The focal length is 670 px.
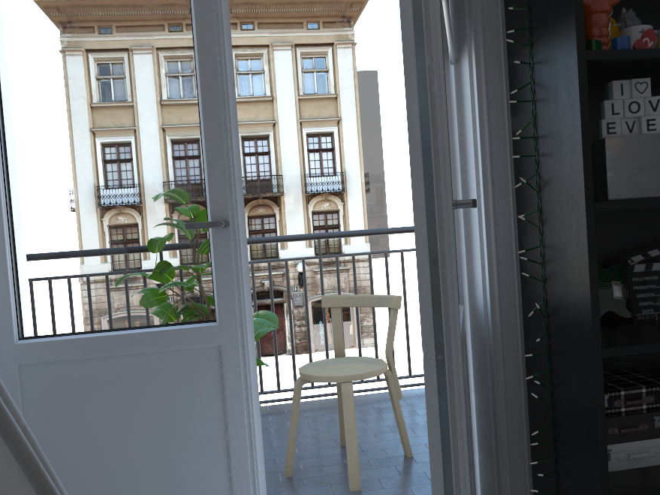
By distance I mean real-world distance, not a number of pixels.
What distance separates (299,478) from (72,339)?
1372 millimetres

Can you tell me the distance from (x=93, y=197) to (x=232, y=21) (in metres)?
23.4

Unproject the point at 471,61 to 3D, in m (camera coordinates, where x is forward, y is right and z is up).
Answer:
(1.70, 0.36, 0.48)

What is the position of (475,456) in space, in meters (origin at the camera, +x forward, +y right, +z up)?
(1.87, 0.41, -0.59)

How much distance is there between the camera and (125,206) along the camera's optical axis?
1.73 m

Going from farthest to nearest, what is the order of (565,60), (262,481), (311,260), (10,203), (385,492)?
(311,260) → (385,492) → (262,481) → (10,203) → (565,60)

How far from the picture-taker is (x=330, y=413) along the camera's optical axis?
366 centimetres

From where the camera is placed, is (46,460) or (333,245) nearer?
(46,460)

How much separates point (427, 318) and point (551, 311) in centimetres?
39

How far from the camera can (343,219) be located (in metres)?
24.4

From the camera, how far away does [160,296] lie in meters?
1.75

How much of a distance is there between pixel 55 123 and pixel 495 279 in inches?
46.6

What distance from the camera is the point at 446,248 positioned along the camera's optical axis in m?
1.25

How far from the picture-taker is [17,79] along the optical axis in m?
1.69

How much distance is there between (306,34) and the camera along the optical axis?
23963 millimetres

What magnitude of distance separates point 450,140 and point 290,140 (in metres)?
22.5

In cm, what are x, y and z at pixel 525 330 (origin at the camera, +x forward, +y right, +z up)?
(167, 50, -21)

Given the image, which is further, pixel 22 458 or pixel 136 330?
pixel 136 330

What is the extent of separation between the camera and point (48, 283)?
1.71m

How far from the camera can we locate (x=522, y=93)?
1.59 m

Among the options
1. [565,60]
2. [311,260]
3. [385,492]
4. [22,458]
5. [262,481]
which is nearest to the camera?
[22,458]

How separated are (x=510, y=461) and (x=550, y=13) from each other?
1.10 m

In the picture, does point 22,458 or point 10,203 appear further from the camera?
point 10,203
